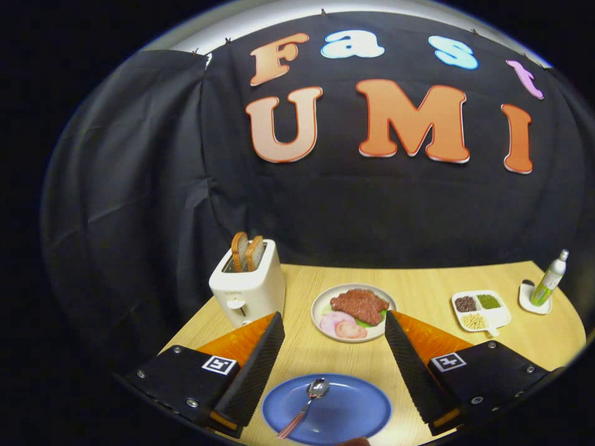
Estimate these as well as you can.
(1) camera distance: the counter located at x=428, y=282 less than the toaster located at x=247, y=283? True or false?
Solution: False.
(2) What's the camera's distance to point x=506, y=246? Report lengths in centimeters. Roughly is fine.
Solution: 45cm.
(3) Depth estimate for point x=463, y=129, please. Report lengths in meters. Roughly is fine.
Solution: 0.40m.
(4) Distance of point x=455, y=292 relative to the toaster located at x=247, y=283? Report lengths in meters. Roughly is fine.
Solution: 0.54m.
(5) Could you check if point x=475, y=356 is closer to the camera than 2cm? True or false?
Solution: False.
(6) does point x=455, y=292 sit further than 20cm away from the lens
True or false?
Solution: True.
